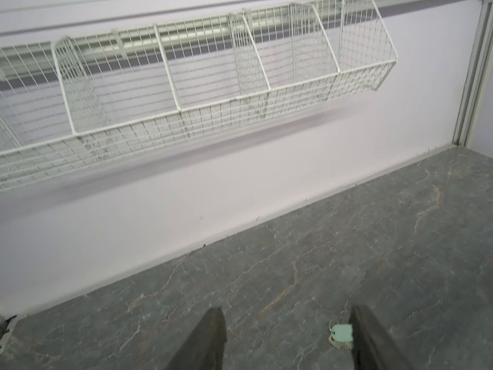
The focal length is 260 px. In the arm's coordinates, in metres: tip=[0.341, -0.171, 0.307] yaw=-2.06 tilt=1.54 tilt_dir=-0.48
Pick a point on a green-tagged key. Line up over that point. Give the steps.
Green-tagged key: at (342, 332)
Spot straight below the gripper: below the picture
Gap right in the picture: about 0.052 m
Gap up in the picture: about 0.168 m
Picture right, in the arm's axes = (cos(yaw), sin(yaw)) = (cos(-2.06), sin(-2.06)) = (-0.470, -0.883)
Picture up, in the arm's axes = (-sin(yaw), cos(yaw)) = (0.883, -0.470)
Move = gap right * picture right + gap up * picture up = 0.052 * (-0.470, -0.883) + 0.168 * (0.883, -0.470) = (0.124, -0.125) m
Target = tip + move = (0.341, -0.171) + (0.124, -0.125) = (0.465, -0.296) m
Length of the move = sqrt(0.124^2 + (-0.125)^2) = 0.176 m
Lined up already (within 0.02 m)? 0.176 >= 0.02, so no
